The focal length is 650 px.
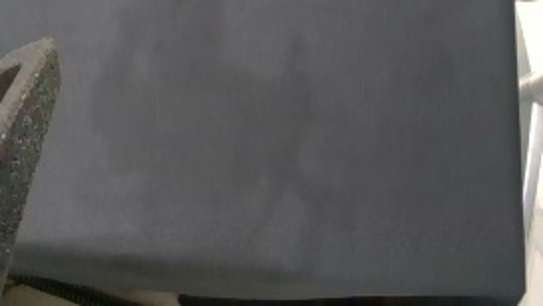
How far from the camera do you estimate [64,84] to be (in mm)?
376

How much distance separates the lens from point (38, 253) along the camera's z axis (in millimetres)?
362

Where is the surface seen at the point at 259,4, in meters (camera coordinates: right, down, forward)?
(-0.008, -0.097, 0.415)

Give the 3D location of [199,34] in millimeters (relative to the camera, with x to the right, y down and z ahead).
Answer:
(-46, -75, 401)

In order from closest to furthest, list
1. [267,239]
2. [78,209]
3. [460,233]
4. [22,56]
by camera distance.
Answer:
[22,56], [78,209], [267,239], [460,233]

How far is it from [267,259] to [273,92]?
102 millimetres

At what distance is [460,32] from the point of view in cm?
44.5

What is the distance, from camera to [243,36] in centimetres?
40.8

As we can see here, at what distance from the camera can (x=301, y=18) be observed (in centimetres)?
42.0

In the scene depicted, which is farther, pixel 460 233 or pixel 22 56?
pixel 460 233

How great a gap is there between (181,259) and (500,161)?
0.217m

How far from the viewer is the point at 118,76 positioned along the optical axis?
1.261ft

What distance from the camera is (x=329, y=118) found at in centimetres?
41.2

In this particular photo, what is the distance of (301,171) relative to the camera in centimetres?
40.1

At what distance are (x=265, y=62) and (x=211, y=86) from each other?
3.9 centimetres

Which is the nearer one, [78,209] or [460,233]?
[78,209]

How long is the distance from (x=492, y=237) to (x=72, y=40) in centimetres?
29.0

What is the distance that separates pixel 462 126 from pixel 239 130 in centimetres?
15.0

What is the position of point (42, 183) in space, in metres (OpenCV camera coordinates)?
(-0.130, 0.017, 0.364)

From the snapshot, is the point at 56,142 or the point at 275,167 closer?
the point at 56,142

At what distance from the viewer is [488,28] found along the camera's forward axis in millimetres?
450

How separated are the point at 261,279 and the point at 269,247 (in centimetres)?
1.9

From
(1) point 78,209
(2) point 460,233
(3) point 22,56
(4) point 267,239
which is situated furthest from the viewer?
(2) point 460,233
